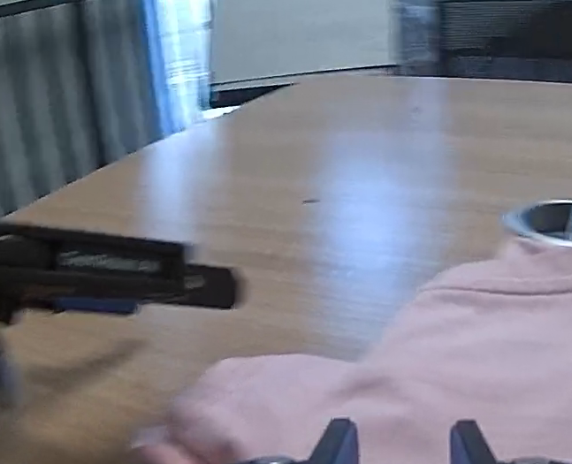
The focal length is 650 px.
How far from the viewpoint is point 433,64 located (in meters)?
2.166

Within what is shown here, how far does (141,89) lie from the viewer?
97.13 inches

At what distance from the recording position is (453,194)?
56.9 cm

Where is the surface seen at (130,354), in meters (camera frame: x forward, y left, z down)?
(0.375, 0.093, 0.070)

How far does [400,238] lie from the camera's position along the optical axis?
0.487 metres

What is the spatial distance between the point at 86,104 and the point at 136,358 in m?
2.053

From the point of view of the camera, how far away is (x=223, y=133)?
925mm

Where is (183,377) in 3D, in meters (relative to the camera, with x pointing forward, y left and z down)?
(0.346, 0.056, 0.077)

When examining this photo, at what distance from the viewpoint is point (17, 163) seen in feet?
6.669

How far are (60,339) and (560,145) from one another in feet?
1.843

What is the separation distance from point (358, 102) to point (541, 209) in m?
0.561

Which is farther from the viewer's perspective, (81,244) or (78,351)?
(78,351)

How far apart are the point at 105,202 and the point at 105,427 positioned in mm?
396

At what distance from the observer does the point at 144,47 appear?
2.466 metres

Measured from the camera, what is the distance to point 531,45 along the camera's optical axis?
1.996 m

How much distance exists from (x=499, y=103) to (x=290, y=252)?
0.582 meters

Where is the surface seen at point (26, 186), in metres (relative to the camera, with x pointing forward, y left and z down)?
(2.073, 0.866, -0.158)

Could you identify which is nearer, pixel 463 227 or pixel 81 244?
pixel 81 244

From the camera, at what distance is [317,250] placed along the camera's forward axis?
0.484m

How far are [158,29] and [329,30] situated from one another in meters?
0.697
